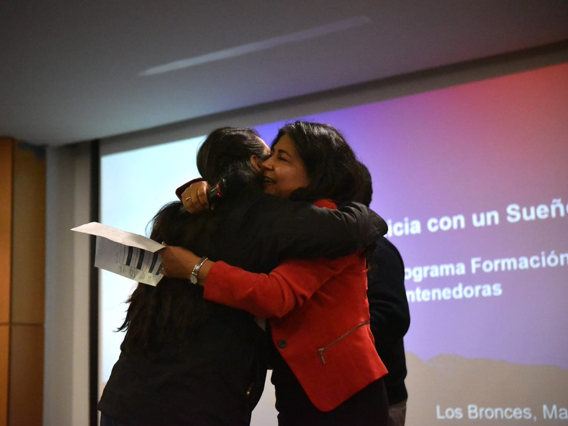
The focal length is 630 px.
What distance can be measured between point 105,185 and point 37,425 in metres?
1.91

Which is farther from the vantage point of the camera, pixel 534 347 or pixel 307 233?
pixel 534 347

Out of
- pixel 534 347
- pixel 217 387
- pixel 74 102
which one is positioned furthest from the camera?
pixel 74 102

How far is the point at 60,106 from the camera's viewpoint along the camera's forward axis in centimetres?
438

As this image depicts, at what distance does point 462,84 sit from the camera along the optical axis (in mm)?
4032

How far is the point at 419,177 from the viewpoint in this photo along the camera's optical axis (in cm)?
400

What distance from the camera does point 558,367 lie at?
3538mm

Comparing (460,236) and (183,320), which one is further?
(460,236)

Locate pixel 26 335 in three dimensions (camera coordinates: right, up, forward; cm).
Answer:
(-195, -93, 473)

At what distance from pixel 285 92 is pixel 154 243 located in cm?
319

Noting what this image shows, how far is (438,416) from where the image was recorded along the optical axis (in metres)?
3.77

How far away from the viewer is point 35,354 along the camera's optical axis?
4789mm

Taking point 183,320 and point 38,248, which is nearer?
point 183,320

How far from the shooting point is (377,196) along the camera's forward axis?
4.09 metres

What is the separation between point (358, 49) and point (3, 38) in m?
2.00

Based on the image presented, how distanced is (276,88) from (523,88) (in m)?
1.57

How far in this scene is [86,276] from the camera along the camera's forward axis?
504 cm

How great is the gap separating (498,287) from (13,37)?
3079mm

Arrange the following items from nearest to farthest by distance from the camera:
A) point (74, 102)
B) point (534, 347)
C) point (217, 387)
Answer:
1. point (217, 387)
2. point (534, 347)
3. point (74, 102)

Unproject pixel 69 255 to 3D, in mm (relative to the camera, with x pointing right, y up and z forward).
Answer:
(-1756, -345, 5131)

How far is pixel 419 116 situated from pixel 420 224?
71cm

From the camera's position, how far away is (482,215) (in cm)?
383

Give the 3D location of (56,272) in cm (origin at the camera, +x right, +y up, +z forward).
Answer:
(-185, -48, 511)
